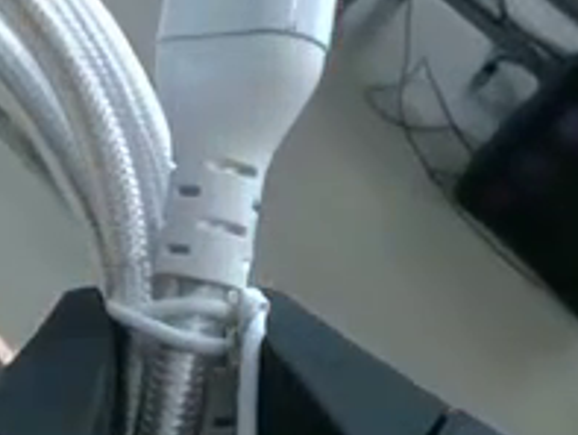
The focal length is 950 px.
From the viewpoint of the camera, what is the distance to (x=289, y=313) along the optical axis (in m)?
0.105

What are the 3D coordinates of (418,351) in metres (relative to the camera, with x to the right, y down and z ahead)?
(0.248, 0.268, 2.028)

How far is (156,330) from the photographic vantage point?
0.096 meters

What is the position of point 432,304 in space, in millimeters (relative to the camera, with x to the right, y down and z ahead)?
(298, 186, 2183)

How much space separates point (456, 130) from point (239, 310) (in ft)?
9.217

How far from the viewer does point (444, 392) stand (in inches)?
78.14

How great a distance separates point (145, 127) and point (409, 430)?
4.8 cm

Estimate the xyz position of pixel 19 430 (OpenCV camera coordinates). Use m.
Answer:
(-0.021, 0.016, 0.071)

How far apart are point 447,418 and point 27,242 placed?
5.209 feet

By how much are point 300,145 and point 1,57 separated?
2.220 meters

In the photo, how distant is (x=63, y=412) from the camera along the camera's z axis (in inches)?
2.96

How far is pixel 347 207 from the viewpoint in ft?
7.392

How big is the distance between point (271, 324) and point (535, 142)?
96.90 inches

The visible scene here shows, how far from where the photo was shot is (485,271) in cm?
239.6

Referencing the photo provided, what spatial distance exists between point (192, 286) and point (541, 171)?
2461mm

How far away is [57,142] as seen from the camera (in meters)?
0.109

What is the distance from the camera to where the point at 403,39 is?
310.8 cm

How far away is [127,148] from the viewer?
107 mm
